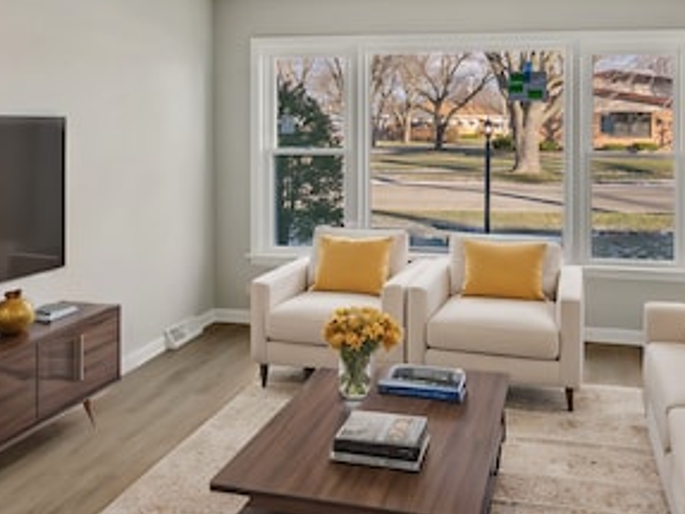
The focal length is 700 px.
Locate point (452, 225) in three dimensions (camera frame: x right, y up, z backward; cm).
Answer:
(87, 25, -539)

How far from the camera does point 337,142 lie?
5533 millimetres

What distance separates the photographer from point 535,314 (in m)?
4.01

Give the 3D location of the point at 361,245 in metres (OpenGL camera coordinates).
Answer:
(0.15, 0.09, -4.69)

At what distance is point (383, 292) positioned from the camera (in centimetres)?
412

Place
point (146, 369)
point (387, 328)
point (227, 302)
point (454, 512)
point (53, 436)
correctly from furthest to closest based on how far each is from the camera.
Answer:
point (227, 302) → point (146, 369) → point (53, 436) → point (387, 328) → point (454, 512)

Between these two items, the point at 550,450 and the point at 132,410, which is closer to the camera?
the point at 550,450

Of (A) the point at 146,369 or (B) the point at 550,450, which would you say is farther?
(A) the point at 146,369

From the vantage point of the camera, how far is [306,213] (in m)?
5.68

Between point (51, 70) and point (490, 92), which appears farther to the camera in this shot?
point (490, 92)

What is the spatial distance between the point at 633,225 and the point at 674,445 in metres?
2.71

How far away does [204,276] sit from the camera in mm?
5705

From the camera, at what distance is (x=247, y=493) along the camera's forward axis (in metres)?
2.38

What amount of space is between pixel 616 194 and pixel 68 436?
3765 mm

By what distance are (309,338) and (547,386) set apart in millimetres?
1402

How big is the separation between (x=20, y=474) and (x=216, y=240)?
2621mm

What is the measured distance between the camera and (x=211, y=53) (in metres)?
5.55

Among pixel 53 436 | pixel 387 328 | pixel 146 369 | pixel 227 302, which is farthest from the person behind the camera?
pixel 227 302

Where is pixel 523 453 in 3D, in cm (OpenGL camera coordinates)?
(89, -93, -339)

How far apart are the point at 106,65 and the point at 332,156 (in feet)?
6.04

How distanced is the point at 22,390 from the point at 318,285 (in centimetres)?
188

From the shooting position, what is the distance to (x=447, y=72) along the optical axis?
16.9 ft

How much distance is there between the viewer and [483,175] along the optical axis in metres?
5.22
